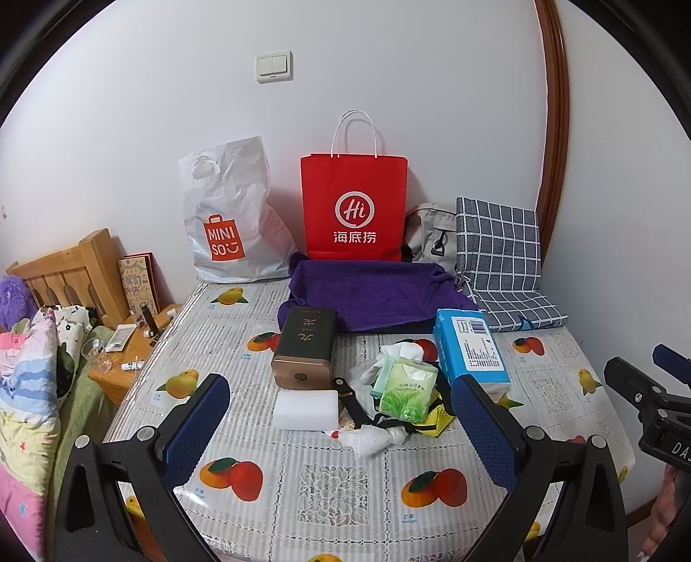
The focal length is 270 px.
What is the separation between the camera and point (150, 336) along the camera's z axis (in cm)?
66.8

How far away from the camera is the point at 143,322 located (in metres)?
0.696

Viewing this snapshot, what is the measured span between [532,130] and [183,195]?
0.955 meters

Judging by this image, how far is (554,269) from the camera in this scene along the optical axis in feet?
2.088

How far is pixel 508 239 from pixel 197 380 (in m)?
0.714

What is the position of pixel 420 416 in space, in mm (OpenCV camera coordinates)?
(95, 139, 286)

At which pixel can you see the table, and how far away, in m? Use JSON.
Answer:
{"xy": [328, 480], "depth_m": 0.259}

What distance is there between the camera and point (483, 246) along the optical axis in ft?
1.737

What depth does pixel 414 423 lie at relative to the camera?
0.289 m

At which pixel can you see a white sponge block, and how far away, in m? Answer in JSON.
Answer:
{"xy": [305, 410], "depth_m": 0.305}

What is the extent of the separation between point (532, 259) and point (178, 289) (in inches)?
43.32

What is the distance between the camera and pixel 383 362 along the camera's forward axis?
337 millimetres

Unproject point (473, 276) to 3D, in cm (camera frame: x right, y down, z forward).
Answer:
(30.1, -5.5, 55.0)

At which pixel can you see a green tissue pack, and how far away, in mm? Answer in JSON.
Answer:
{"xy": [406, 387], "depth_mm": 300}

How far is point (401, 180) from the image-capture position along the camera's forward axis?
52.0 centimetres

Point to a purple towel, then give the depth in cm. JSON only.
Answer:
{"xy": [372, 296], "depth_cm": 55.8}

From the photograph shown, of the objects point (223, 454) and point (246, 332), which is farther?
point (246, 332)

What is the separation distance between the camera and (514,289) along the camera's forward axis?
1.852 feet

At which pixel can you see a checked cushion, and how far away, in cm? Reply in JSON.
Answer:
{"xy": [501, 255], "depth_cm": 54.5}

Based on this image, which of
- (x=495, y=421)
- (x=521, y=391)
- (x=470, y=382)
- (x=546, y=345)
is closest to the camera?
(x=495, y=421)

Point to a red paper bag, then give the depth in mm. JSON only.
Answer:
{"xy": [354, 208], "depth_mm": 556}

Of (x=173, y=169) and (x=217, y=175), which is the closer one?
(x=217, y=175)

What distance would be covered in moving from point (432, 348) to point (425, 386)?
0.148 meters
